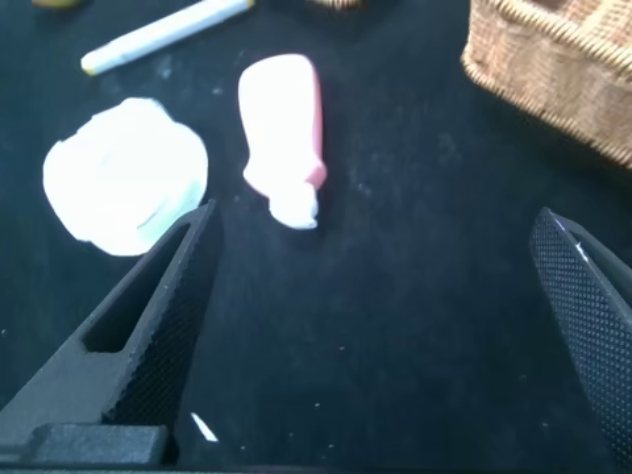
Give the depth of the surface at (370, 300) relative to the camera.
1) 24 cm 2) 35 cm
1
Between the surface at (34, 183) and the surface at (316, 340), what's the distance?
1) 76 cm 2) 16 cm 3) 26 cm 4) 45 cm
3
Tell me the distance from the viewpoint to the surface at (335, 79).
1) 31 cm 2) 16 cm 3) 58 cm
1
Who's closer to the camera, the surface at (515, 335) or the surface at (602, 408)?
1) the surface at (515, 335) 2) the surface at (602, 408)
2
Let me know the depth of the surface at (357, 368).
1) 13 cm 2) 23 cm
2
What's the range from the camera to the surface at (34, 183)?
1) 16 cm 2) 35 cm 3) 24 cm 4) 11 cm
2
